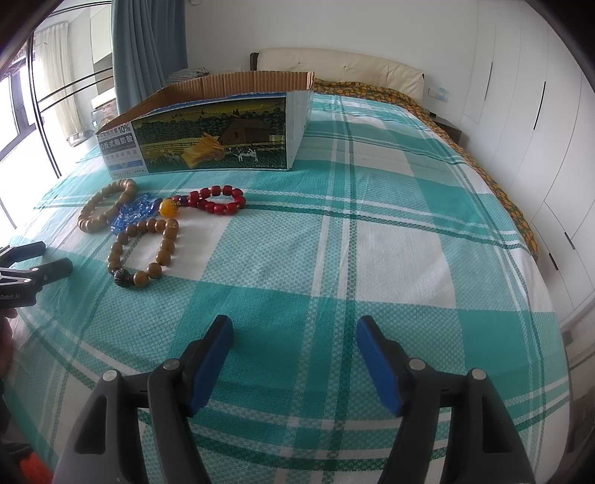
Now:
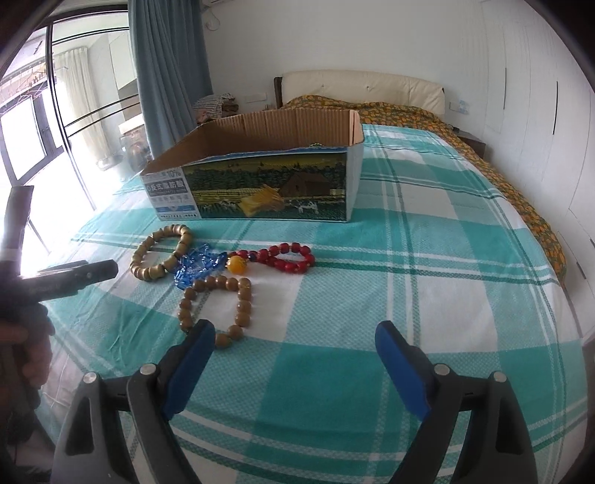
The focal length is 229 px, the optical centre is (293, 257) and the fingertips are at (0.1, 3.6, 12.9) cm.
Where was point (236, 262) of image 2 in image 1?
[167, 205]
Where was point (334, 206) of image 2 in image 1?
[274, 153]
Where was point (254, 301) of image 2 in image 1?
[178, 242]
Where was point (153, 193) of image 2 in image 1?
[106, 151]
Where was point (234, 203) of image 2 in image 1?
[177, 154]
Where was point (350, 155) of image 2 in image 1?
[289, 101]
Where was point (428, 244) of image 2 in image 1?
[375, 193]
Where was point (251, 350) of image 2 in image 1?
[168, 289]
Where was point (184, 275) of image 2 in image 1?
[120, 222]
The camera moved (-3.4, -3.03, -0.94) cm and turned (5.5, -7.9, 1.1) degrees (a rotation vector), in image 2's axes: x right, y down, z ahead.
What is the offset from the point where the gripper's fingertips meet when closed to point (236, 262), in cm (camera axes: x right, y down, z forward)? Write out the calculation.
Same point in image 1: (167, 205)
Lens distortion: too large to triangulate
Depth by eye ~ 19.9 cm
Right of the camera = (x - centre x) * depth / focal length = (236 - 293) * 19.9 / 229 = -5.0 cm
Down from the camera = (y - centre y) * depth / focal length = (262 - 257) * 19.9 / 229 = 0.4 cm
Offset = (right, down, depth) - fingertips = (-5.0, 0.4, 19.9) - (0.1, 3.6, 12.9) = (-5.1, -3.2, 7.0) cm
If I closed now, would that point be between the fingertips? no
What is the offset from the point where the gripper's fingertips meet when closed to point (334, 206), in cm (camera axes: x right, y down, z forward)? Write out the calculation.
Same point in image 1: (274, 153)
Lens distortion: too large to triangulate
Depth by eye ~ 23.3 cm
Right of the camera ~ 4.3 cm
Down from the camera ~ -5.4 cm
Offset = (right, down, depth) - fingertips = (4.3, -5.4, 23.3) - (0.1, 3.6, 12.9) = (4.2, -9.0, 10.4) cm
If I closed now, would that point be between the fingertips? no
